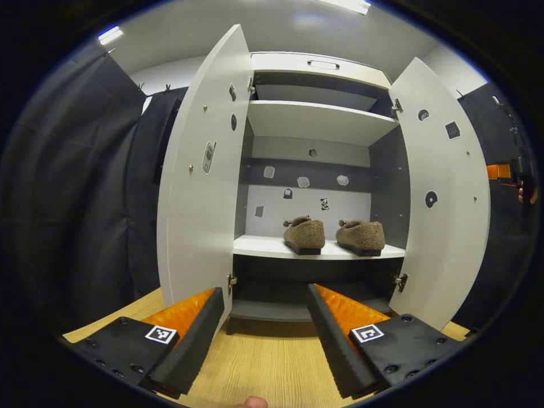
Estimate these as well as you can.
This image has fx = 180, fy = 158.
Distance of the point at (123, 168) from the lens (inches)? The depth is 31.1 inches.
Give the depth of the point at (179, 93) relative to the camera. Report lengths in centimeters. Approximately 101.5 centimeters.
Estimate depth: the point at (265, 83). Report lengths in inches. I'd estimate 22.2 inches.
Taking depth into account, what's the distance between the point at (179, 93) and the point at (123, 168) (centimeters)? Around 78.6 centimeters.
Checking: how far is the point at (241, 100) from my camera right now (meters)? Looks like 0.418 meters.
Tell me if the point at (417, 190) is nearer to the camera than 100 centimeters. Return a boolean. True
